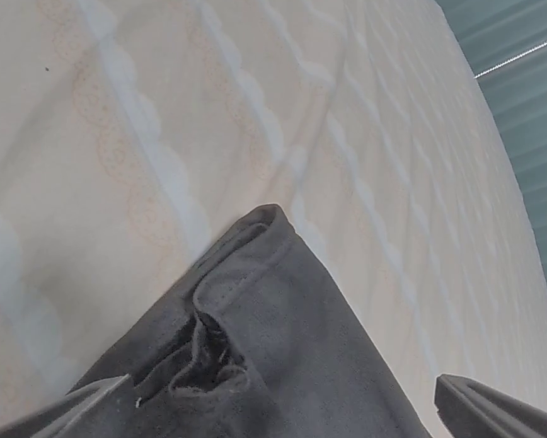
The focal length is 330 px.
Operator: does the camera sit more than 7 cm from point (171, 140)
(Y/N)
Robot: Y
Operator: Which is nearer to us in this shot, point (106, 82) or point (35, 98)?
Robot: point (35, 98)
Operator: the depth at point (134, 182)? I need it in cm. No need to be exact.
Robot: 13
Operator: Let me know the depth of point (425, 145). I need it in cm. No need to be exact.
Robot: 36
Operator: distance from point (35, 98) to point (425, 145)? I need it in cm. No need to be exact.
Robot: 38
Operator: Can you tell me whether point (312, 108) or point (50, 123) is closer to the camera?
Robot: point (50, 123)
